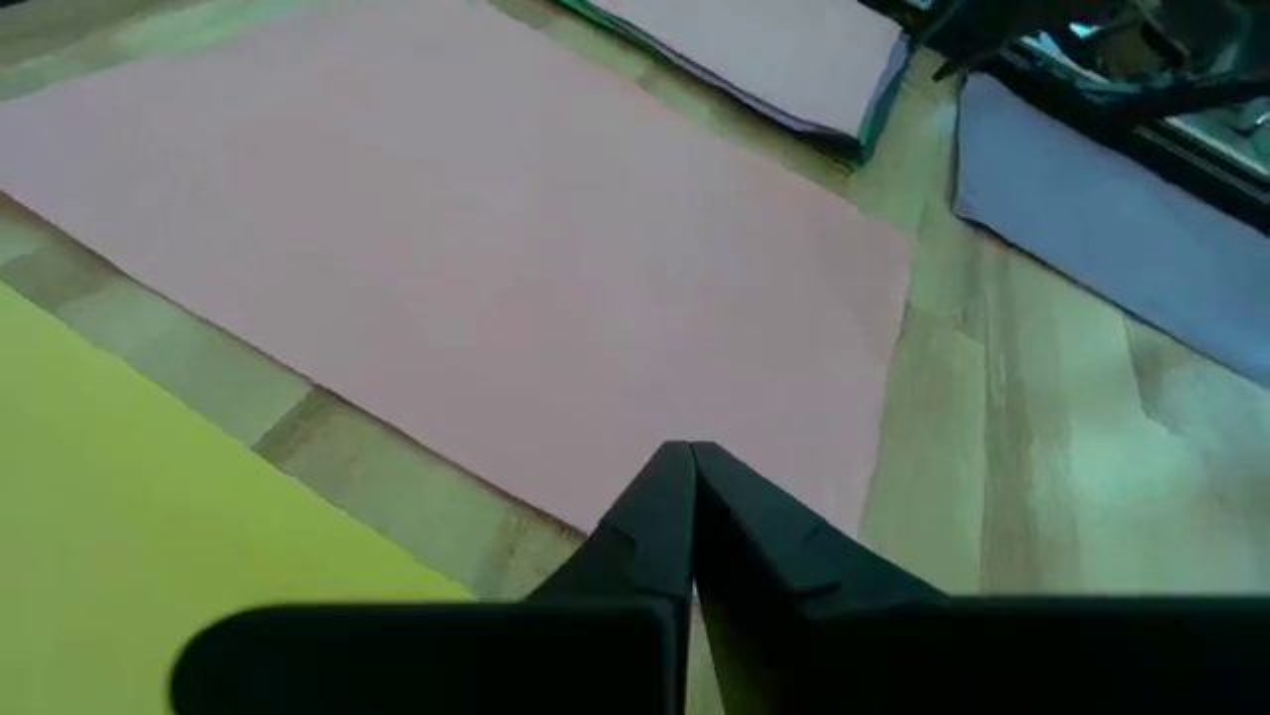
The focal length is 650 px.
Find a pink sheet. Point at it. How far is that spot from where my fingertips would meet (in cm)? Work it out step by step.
Where the fingertips would meet: pixel (699, 477), depth ≈ 11.0 cm
Pink sheet: pixel (425, 205), depth ≈ 23.9 cm
Ahead = object depth - fingertip depth = 23.9 - 11.0 = 12.9 cm
Right of the fingertips ≈ -9.0 cm
Down from the fingertips ≈ -7.8 cm
Distance = sqrt(ahead^2 + right^2 + down^2) = sqrt(12.9^2 + (-9.0)^2 + (-7.8)^2) = 17.6 cm
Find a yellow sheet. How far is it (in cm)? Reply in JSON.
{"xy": [165, 535], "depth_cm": 15.1}
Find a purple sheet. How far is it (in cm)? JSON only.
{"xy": [1074, 201], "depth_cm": 43.5}
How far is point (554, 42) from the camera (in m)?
0.335
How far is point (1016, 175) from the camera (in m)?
0.427
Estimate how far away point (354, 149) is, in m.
0.244
